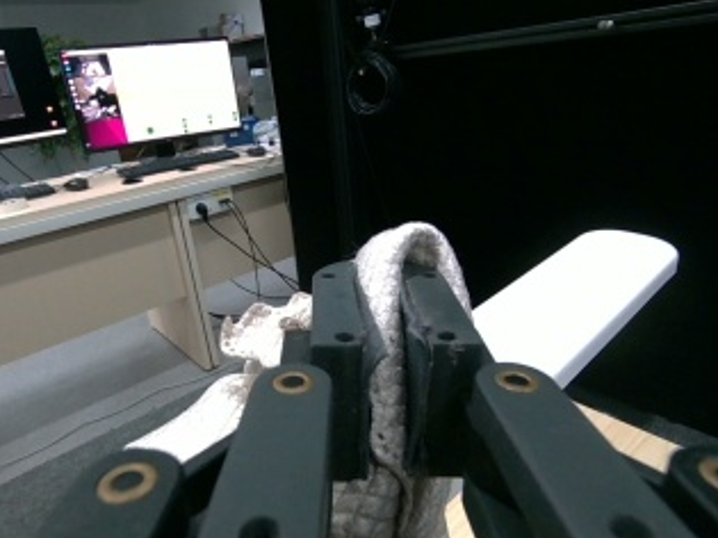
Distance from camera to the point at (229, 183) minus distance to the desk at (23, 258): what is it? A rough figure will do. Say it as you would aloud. Thirty-five centimetres
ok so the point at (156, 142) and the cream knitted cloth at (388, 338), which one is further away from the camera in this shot The point at (156, 142)
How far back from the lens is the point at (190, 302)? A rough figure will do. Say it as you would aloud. One hundred seventy-eight centimetres
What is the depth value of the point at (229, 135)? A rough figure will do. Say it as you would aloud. Two hundred nine centimetres
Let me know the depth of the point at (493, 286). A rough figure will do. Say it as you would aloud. One hundred forty-five centimetres
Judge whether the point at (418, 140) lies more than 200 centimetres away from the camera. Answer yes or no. No
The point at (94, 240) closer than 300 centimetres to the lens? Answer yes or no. Yes
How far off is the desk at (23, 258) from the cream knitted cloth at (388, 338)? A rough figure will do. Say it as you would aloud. One hundred fifty-nine centimetres
